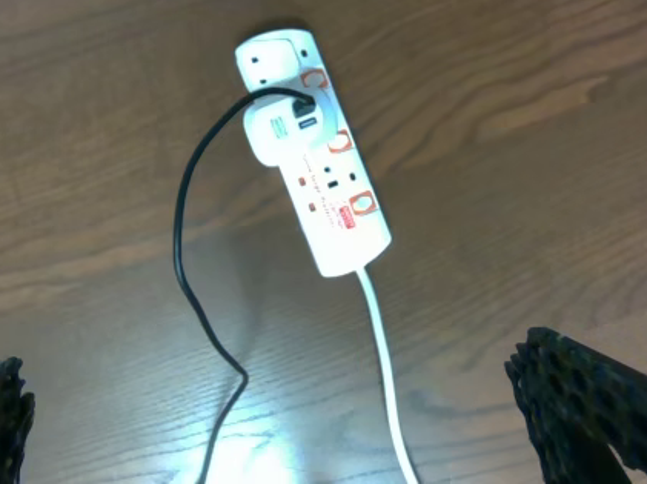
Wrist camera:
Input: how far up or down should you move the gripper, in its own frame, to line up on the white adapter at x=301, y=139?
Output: 40 mm down
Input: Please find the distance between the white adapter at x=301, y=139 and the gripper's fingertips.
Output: approx. 297 mm
